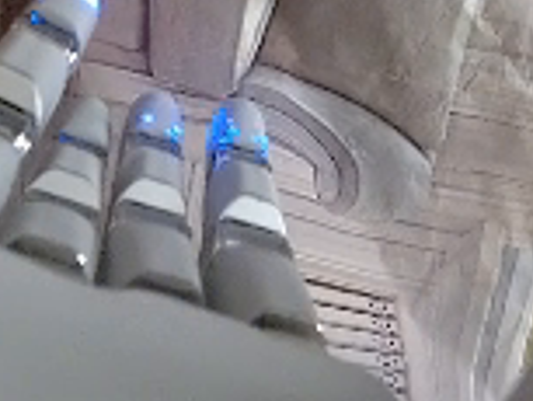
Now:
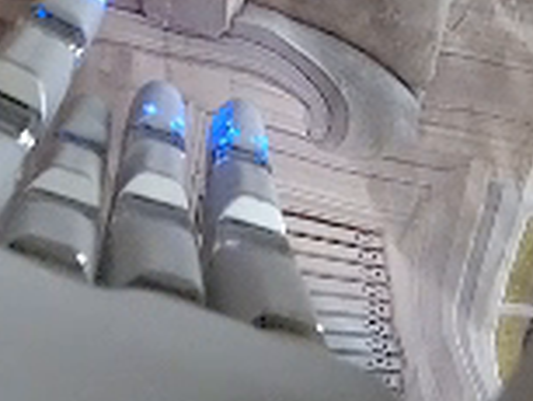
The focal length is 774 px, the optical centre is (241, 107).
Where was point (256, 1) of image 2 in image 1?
[265, 63]
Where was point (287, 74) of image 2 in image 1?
[297, 137]
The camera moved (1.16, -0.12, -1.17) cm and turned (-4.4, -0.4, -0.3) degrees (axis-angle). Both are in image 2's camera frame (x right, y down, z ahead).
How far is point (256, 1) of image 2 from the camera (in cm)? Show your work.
In image 1: (265, 63)
Lens distortion: small, but non-square pixels can throw off triangulation
Estimated depth ≈ 64.0 cm
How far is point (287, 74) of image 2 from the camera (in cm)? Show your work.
In image 1: (297, 137)
Lens distortion: small
With the camera's turn undone = (297, 137) rotated by (4.4, 0.4, 0.3) degrees = (302, 78)
Parallax in x = 302 - 287 = 15 px
Pixels from centre = 302 - 241 = 61 px
Depth = (focal length · move right - pixels from centre · move ahead) / parallax = (774 · 1.16 - 61 · (-1.17)) / 15 = (897.84 - (-71.37)) / 15 = 969.21 / 15 = 64.6 cm
